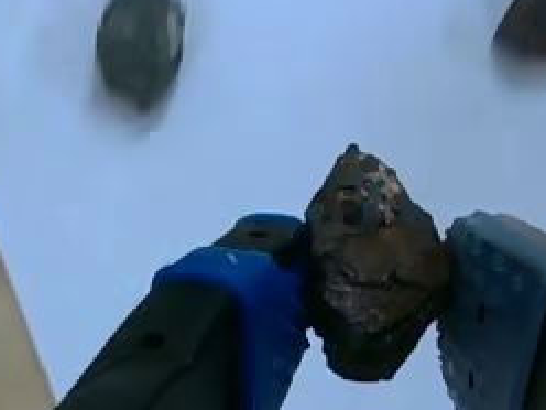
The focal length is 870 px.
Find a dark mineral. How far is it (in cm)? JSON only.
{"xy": [373, 263], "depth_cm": 13.5}
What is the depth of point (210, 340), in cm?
10.7
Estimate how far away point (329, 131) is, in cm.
21.3
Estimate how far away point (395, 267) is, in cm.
13.5
